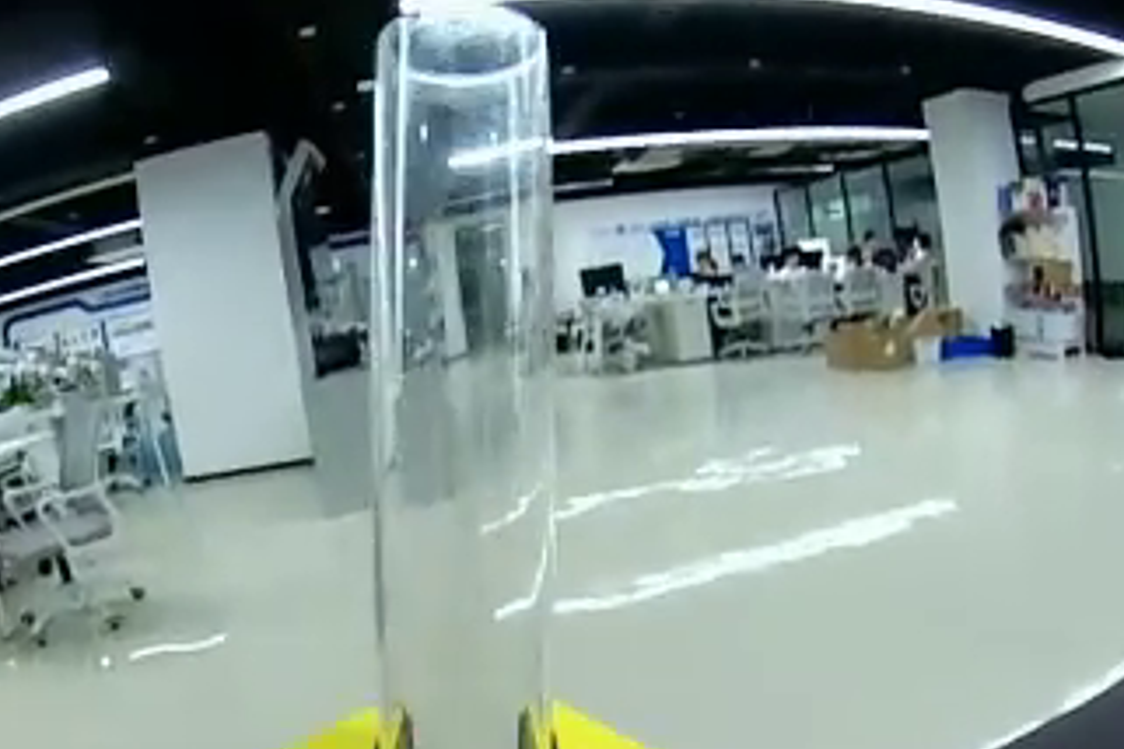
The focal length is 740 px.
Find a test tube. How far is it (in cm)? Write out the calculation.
Pixel: (456, 232)
Opposite edges: (379, 623), (544, 623)
Size in pixels = 544 − 379 = 165 px
True size ≈ 2.2 cm
Depth = focal length × true size ÷ size in pixels = 740 × 2.2 ÷ 165 = 9.9 cm
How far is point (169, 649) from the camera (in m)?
2.426
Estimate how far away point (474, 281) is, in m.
0.093
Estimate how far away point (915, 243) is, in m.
5.217
